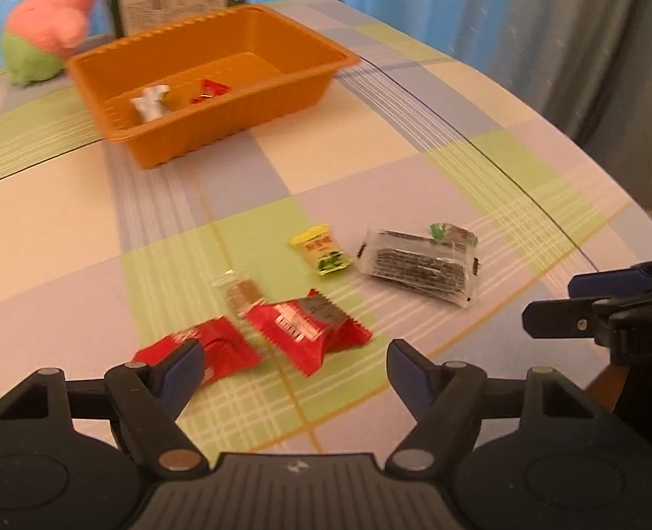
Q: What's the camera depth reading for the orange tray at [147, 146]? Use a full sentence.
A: From where the picture was taken, the orange tray at [147, 146] is about 0.308 m away.
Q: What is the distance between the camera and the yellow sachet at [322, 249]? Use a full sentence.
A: Relative to the camera, the yellow sachet at [322, 249] sits at a depth of 0.285 m.
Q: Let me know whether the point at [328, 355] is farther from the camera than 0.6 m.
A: No.
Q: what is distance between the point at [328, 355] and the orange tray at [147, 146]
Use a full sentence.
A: Taking depth into account, the point at [328, 355] and the orange tray at [147, 146] are 0.229 m apart.
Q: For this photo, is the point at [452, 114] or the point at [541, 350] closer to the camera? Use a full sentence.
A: The nearer to the camera, of the point at [452, 114] and the point at [541, 350], is the point at [541, 350].
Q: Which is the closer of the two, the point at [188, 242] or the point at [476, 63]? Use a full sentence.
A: In the comparison between the point at [188, 242] and the point at [476, 63], the closer to the camera is the point at [188, 242].
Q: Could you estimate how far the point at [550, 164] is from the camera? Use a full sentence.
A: Seen from the camera, the point at [550, 164] lies at a depth of 0.404 m.
